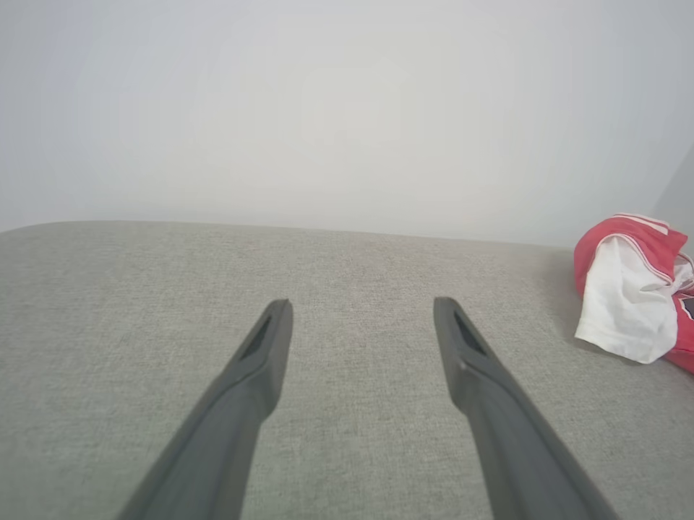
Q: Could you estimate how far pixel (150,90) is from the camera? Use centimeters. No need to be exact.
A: The camera is 45 centimeters from pixel (150,90).
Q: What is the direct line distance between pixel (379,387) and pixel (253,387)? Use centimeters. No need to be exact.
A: I'd say 17 centimeters.
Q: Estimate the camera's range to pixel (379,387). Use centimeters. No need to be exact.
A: About 23 centimeters.
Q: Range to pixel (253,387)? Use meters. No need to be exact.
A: The camera is 0.08 meters from pixel (253,387).
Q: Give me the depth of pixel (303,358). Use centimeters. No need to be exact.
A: The camera is 24 centimeters from pixel (303,358).
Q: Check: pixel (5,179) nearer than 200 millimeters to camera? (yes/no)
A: no
